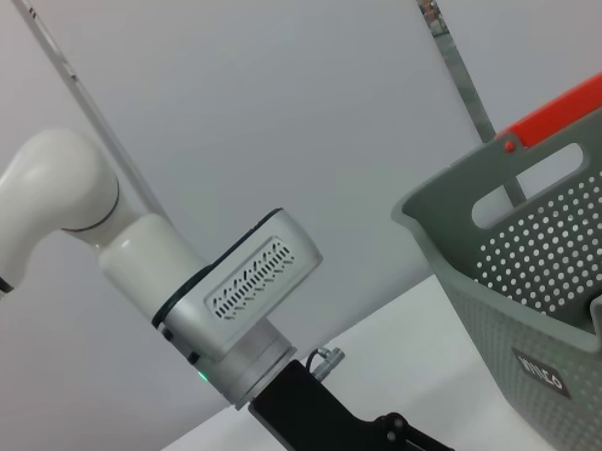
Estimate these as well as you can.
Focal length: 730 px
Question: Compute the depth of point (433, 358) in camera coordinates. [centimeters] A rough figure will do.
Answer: 73 centimeters.

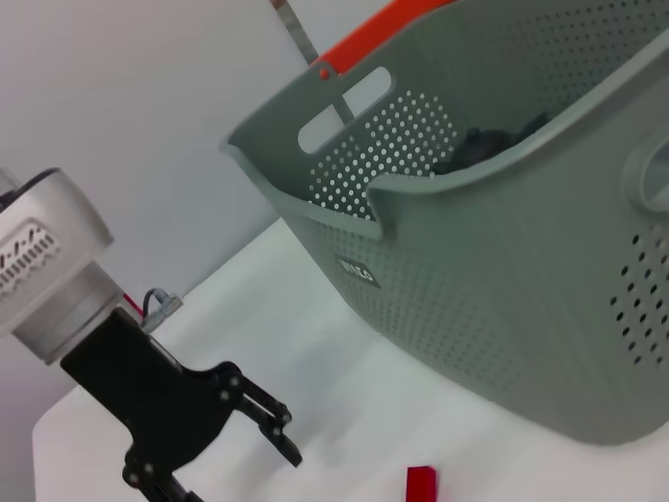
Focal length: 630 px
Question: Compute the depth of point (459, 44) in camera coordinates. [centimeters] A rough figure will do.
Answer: 59 centimeters.

